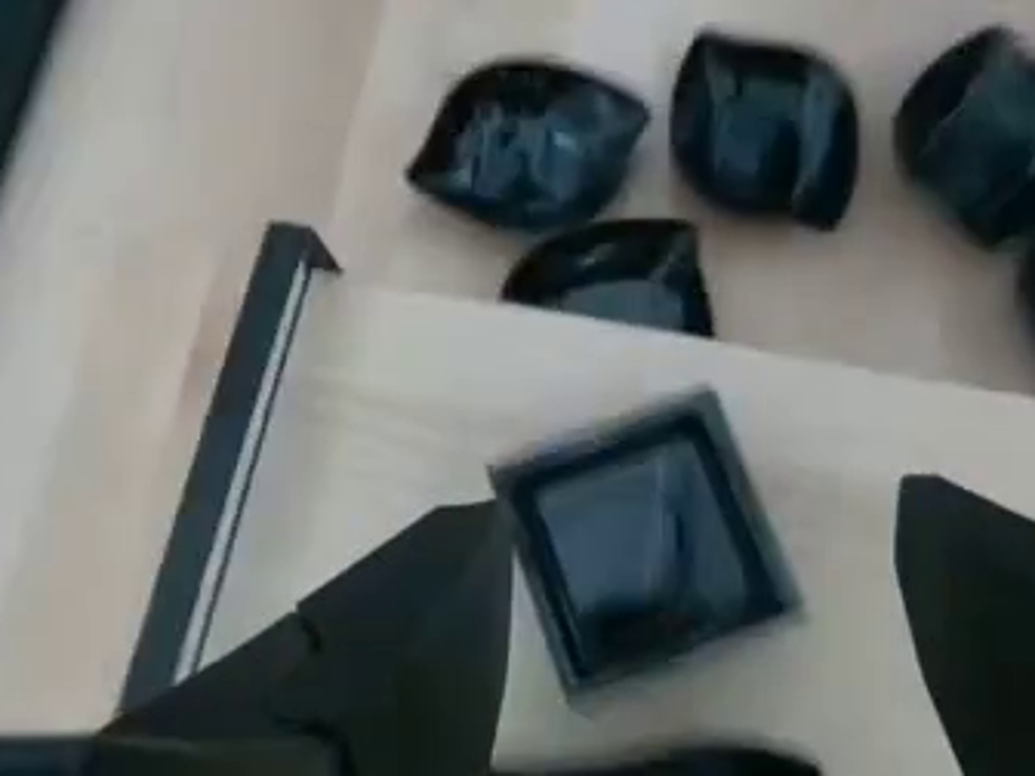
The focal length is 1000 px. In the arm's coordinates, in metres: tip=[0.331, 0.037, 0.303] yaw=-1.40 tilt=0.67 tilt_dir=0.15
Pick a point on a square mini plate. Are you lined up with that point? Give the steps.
Square mini plate: at (642, 540)
Where the gripper would land if it went straight down: (640, 602)
Error right in the image ≈ 0.001 m
Error up in the image ≈ 0.015 m
Image right, in the arm's axes = (cos(yaw), sin(yaw)) = (cos(-1.40), sin(-1.40)) = (0.170, -0.985)
Image up, in the arm's axes = (-sin(yaw), cos(yaw)) = (0.985, 0.170)
Move = error right * image right + error up * image up = 0.001 * (0.170, -0.985) + 0.015 * (0.985, 0.170) = (0.015, 0.002) m
Target = tip + move = (0.331, 0.037) + (0.015, 0.002) = (0.346, 0.039) m
Length of the move = sqrt(0.015^2 + 0.002^2) = 0.015 m
Lined up (within 0.02 m)? 0.015 < 0.02, so yes
